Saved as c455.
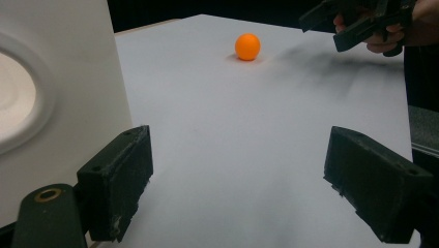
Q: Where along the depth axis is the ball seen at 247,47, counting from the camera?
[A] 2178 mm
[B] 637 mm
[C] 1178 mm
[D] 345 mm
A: [D] 345 mm
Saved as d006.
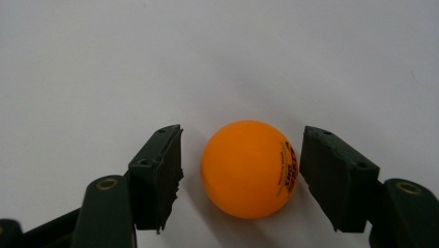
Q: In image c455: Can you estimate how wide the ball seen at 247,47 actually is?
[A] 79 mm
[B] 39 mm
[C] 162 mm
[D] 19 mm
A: [B] 39 mm
